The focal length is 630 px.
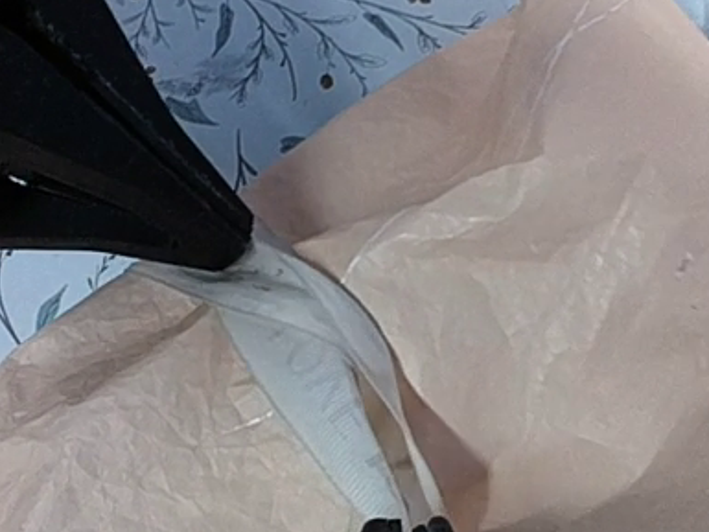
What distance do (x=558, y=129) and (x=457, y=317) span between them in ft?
0.148

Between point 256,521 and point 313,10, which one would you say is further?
point 313,10

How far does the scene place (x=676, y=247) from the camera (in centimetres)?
11.7

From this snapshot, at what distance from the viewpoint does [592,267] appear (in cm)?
12.1

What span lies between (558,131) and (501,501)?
0.255 feet

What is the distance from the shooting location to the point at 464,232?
0.422 ft

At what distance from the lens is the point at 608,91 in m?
0.127

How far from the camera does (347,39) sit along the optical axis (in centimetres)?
27.7

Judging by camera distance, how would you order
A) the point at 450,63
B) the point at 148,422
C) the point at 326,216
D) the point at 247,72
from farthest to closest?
the point at 247,72, the point at 450,63, the point at 326,216, the point at 148,422

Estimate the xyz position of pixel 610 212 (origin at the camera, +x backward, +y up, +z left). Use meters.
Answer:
(-0.120, 0.010, -0.052)

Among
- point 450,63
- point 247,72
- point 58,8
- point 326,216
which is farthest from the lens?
point 247,72

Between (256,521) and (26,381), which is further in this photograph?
(26,381)

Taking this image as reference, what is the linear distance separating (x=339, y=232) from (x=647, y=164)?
70mm

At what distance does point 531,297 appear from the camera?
12.4cm

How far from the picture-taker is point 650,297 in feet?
0.386

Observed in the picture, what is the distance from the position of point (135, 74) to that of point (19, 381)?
86mm

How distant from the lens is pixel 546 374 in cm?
12.1

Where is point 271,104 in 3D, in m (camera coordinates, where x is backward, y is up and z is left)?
(-0.266, 0.070, 0.037)

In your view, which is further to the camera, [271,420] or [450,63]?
[450,63]

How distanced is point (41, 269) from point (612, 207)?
22.4 centimetres

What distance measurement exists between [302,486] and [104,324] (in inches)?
2.67

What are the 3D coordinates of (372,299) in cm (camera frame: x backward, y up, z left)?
(-13.1, -0.7, -0.4)

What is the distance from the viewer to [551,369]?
12.1cm
